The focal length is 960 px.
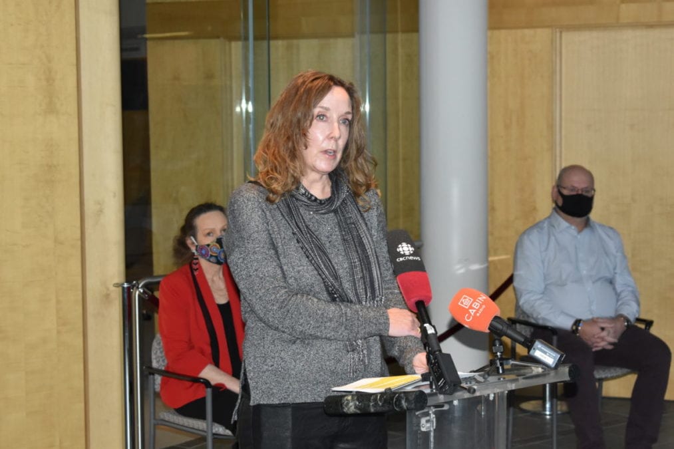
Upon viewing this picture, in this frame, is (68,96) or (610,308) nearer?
(68,96)

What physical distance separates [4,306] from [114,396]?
25.7 inches

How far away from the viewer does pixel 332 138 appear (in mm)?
2307

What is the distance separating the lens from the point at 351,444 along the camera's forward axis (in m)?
2.27

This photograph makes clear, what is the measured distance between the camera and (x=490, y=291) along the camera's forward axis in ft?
22.3

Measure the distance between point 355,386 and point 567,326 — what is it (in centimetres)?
335

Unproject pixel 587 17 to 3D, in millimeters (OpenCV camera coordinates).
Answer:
(1681, -1390, 6430)

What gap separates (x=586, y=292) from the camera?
5410 millimetres

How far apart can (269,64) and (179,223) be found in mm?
1136

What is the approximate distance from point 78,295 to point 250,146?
4.92 feet

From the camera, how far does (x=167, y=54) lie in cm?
451

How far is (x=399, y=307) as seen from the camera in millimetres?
2363

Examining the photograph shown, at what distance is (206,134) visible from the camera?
481 centimetres

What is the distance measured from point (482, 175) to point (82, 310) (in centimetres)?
243

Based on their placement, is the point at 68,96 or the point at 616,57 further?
the point at 616,57

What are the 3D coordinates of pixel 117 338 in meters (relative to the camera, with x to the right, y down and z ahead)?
(-0.92, 0.48, 4.03)

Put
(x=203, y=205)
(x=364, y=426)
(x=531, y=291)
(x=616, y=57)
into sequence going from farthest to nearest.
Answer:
(x=616, y=57), (x=531, y=291), (x=203, y=205), (x=364, y=426)

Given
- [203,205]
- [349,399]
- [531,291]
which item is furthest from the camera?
[531,291]

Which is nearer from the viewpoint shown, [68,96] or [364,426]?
[364,426]

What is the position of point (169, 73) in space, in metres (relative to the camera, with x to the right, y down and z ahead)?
(-0.79, -0.72, 4.54)

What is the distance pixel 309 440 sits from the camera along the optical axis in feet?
7.38

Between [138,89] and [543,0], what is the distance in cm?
339

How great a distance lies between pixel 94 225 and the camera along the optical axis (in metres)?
3.89
